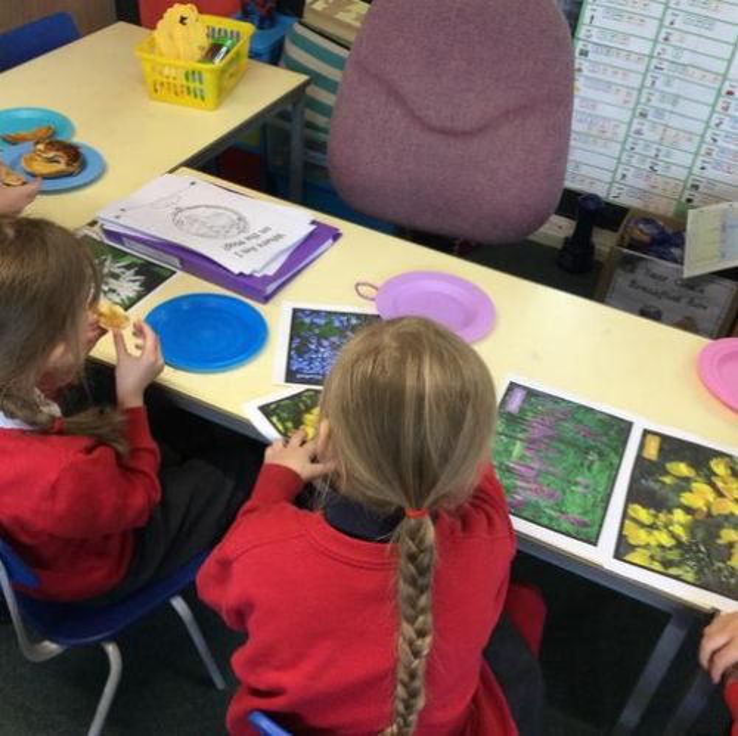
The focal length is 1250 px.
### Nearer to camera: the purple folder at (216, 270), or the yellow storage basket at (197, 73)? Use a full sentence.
Checking the purple folder at (216, 270) against the yellow storage basket at (197, 73), the one with less depth is the purple folder.

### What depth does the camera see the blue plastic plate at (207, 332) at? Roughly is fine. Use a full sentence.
The camera sees the blue plastic plate at (207, 332) at a depth of 164 cm.

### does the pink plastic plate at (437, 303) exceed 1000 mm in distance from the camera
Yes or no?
yes

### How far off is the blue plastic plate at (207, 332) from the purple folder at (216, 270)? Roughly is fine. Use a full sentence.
From the purple folder at (216, 270) to the blue plastic plate at (207, 332) it is 11 cm.

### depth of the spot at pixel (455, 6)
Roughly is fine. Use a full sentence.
In camera coordinates, the spot at pixel (455, 6) has a depth of 189 cm.

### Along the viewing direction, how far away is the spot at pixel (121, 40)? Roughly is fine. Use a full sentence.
In this image, the depth of the spot at pixel (121, 40) is roughly 232 cm.

